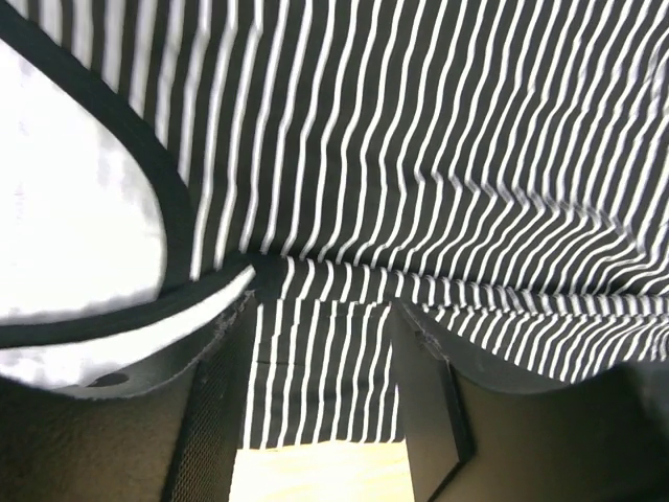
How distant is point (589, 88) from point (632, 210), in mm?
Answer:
They're about 85 millimeters apart.
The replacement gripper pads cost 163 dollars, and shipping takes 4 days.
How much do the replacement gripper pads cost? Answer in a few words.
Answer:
163 dollars
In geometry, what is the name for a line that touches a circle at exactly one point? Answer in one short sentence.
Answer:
A line that touches a circle at exactly one point is called a tangent.
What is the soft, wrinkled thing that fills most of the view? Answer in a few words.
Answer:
A piece of striped fabric
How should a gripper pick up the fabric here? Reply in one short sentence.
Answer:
Pinch a raised fold gently and lift slowly so the fabric doesn't slip or snag.
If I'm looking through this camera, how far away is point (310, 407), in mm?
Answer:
It's roughly 229 millimeters from the lens.
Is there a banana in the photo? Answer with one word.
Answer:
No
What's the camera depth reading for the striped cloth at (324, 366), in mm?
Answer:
Roughly 222 millimeters.
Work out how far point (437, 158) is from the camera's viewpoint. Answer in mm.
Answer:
Depth: 200 millimeters.
